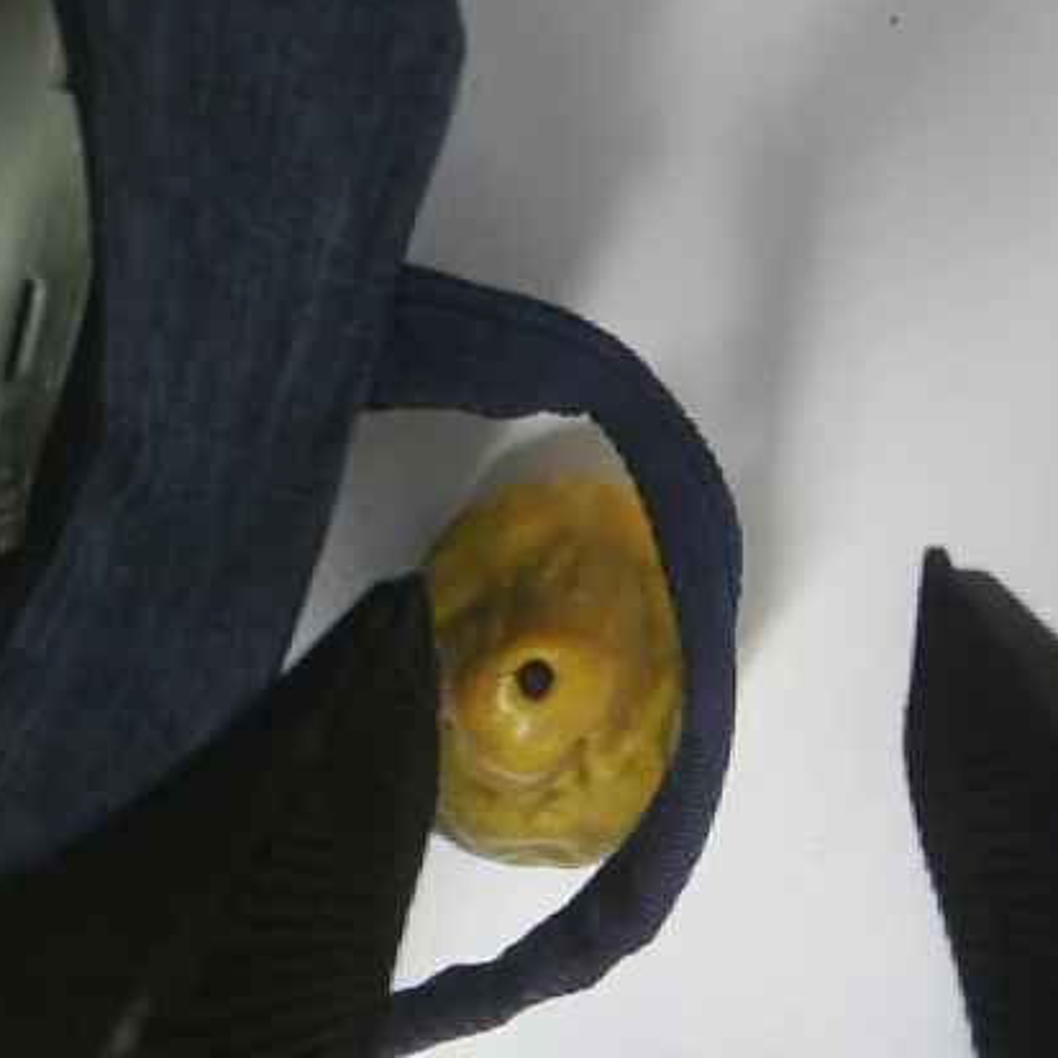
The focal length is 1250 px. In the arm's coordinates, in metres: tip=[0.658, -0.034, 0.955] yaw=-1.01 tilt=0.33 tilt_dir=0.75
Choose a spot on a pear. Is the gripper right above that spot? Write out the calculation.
Pear: at (541, 687)
Spot straight below the gripper: (708, 438)
Offset right in the picture ≈ -0.026 m
Offset up in the picture ≈ -0.030 m
Picture right, in the arm's axes = (cos(yaw), sin(yaw)) = (cos(-1.01), sin(-1.01)) = (0.532, -0.847)
Picture up, in the arm's axes = (-sin(yaw), cos(yaw)) = (0.847, 0.532)
Move = offset right × picture right + offset up × picture up = -0.026 × (0.532, -0.847) + (-0.030) × (0.847, 0.532) = (-0.039, 0.006) m
Target = tip + move = (0.658, -0.034) + (-0.039, 0.006) = (0.619, -0.028) m
Length of the move = √((-0.039)² + 0.006²) = 0.039 m
Lined up (within 0.02 m)? 0.039 ≥ 0.02, so no
